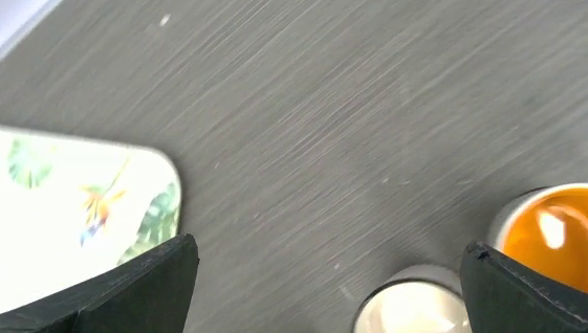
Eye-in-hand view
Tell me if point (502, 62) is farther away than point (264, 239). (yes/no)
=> No
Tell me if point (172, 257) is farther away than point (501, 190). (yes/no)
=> No
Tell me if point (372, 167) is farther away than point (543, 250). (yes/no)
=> Yes
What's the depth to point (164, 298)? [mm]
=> 125 millimeters
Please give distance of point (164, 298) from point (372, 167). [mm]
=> 292 millimeters
